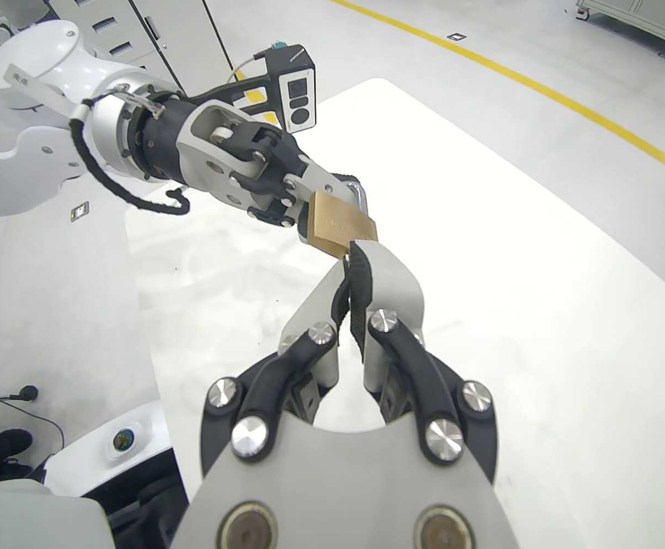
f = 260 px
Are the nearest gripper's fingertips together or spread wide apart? The fingertips are close together, nearly shut.
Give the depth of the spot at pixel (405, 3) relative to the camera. 94.8 in
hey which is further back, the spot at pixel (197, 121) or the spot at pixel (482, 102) the spot at pixel (482, 102)
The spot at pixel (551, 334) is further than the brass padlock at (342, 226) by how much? 4.2 in
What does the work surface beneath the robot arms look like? It is a plain white tabletop with rounded corners.
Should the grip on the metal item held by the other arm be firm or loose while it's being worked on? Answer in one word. Firm
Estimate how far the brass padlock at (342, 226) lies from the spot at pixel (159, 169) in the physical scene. 5.6 in
